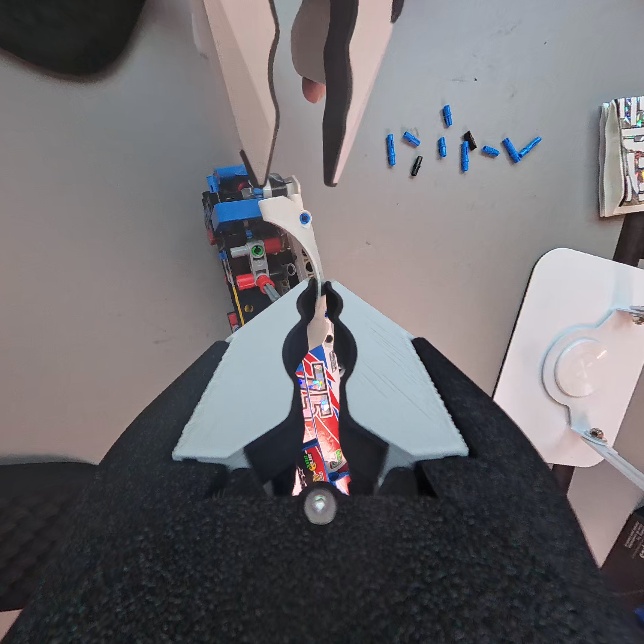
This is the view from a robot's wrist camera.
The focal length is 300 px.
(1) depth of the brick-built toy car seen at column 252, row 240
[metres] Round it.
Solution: That's 0.15 metres.
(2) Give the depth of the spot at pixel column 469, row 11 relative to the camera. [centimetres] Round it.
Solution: Depth: 24 centimetres.
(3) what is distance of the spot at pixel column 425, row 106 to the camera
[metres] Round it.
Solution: Around 0.25 metres.
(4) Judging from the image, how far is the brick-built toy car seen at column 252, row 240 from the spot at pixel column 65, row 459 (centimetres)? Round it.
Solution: Looks like 27 centimetres.
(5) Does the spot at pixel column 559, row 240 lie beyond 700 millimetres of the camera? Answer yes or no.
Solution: no
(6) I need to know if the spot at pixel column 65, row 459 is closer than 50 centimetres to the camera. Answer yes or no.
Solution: yes
